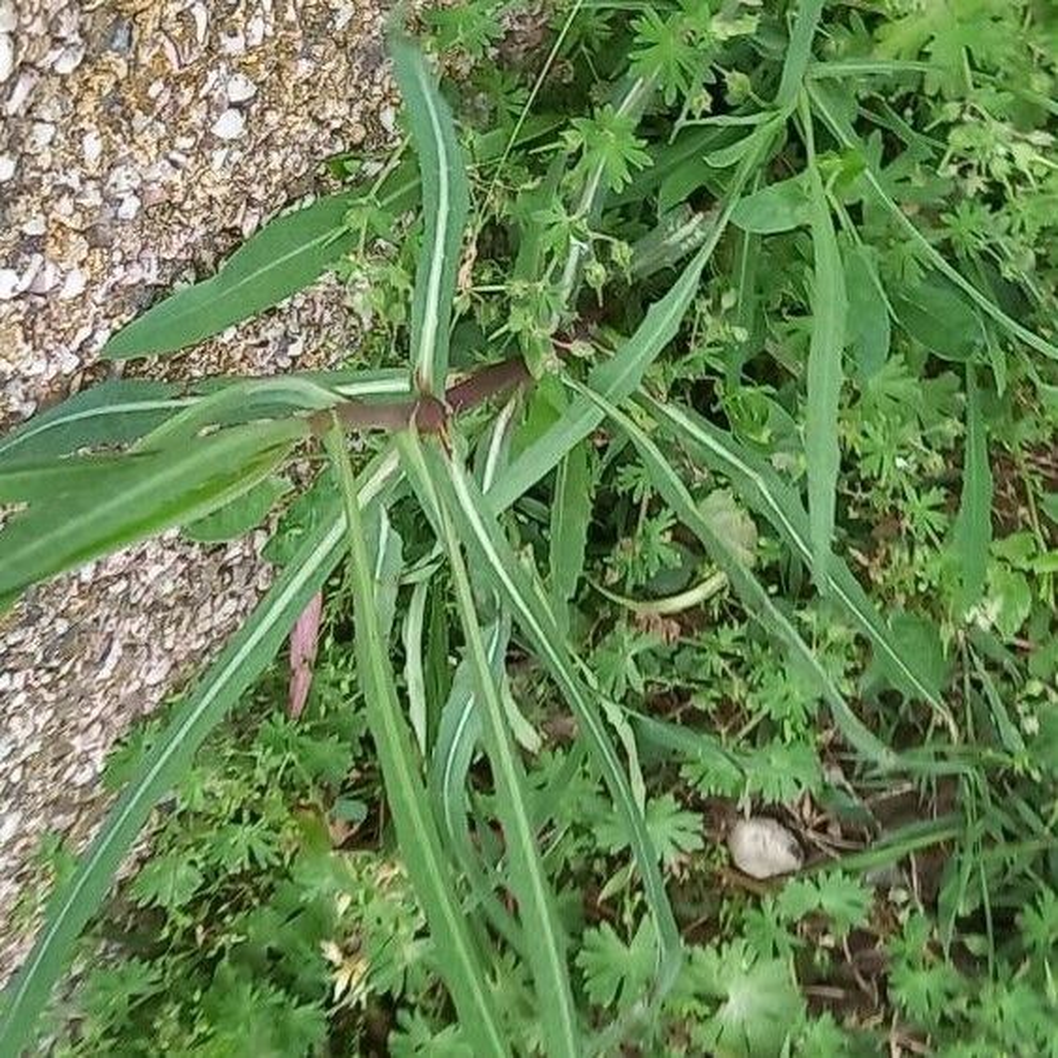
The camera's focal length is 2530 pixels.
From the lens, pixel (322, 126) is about 536 mm away.
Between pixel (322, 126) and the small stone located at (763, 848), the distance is 201 mm.
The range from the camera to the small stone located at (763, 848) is 602 mm.
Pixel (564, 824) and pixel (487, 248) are 132 mm apart.
